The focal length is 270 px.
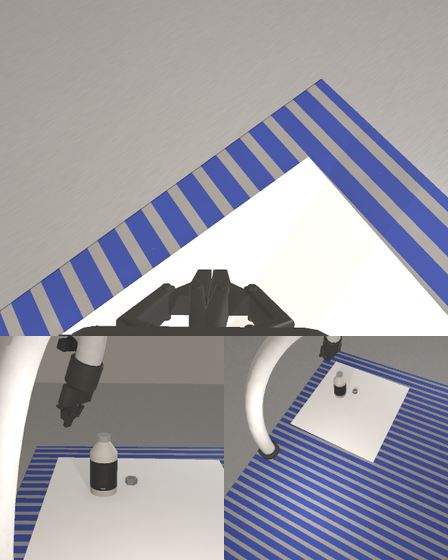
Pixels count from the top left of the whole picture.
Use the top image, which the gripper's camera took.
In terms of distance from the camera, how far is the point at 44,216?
110.7 cm

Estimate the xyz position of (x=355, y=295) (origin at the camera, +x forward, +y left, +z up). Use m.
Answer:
(0.275, -0.137, -0.132)

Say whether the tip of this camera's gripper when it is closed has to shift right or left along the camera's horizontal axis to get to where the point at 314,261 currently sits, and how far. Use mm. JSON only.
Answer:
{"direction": "right", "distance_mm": 105}

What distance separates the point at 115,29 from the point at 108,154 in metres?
0.699

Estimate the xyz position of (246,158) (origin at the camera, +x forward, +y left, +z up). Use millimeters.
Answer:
(330, -27, 13)

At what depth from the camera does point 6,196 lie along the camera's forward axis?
1145 millimetres

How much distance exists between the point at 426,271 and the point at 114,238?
344 mm

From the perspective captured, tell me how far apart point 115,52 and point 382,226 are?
1.428 m

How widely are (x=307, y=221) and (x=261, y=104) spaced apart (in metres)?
0.962

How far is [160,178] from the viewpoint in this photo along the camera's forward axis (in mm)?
1122

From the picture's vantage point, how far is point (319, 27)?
1303mm

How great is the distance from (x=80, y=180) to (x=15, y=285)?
46.2cm

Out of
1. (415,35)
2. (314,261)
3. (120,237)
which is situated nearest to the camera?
(314,261)

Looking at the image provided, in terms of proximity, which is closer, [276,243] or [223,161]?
[276,243]

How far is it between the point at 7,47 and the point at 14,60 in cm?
10.0

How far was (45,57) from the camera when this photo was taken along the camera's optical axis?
1.361m

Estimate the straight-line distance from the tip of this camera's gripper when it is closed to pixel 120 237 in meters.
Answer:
0.193

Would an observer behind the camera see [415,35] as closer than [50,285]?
No

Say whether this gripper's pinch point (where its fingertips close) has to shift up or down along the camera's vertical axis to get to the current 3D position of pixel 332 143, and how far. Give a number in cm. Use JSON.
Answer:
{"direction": "up", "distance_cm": 9.5}

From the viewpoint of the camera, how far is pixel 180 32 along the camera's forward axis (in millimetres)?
1351

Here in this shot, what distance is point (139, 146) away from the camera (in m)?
1.174

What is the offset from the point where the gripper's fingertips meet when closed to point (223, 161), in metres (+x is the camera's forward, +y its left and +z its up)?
(0.174, -0.006, 0.073)

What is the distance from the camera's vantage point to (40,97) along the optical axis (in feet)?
4.227

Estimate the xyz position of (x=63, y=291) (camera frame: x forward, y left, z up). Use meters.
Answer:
(0.297, 0.179, -0.138)

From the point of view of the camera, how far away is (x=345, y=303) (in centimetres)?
27.3

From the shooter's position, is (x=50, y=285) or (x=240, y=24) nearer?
(x=50, y=285)

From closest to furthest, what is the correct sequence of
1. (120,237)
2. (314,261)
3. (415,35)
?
(314,261) → (120,237) → (415,35)
